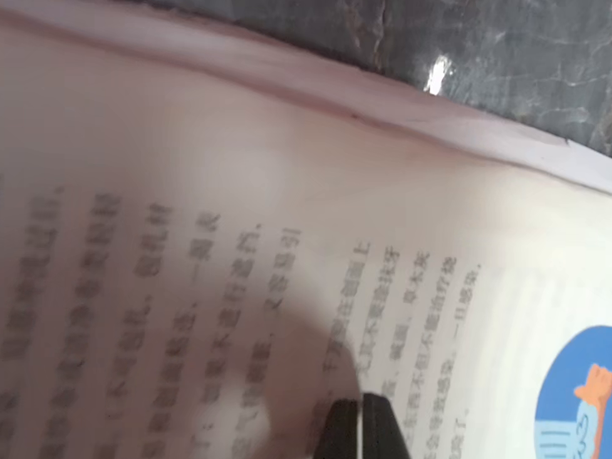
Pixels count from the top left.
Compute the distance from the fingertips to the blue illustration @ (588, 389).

7.8 centimeters

